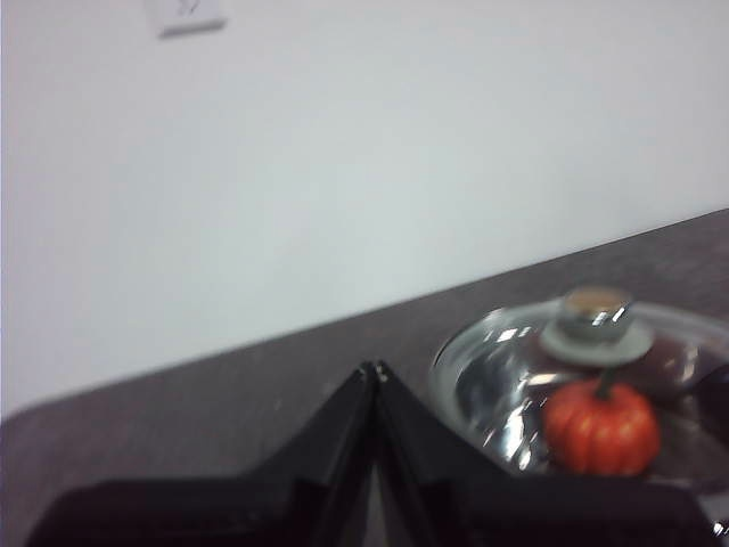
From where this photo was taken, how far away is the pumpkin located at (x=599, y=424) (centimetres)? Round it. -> Around 38 cm
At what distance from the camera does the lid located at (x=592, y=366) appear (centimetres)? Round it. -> Around 35 cm
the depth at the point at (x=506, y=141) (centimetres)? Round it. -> Around 89 cm
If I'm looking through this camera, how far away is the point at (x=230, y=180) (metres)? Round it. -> Around 0.76 m
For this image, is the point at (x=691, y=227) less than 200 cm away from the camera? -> Yes
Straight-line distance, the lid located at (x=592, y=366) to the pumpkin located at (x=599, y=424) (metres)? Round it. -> Around 0.06 m
